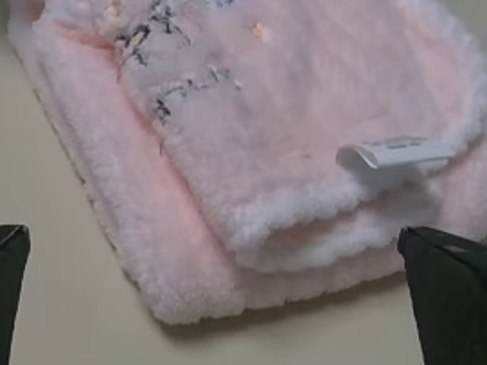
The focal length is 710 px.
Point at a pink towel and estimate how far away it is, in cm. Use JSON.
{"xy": [209, 78], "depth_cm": 22.1}
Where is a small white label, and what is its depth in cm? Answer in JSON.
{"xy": [401, 150], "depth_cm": 20.8}
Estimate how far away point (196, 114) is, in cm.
21.7
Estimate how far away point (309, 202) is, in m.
0.20
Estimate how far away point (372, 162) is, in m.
0.20
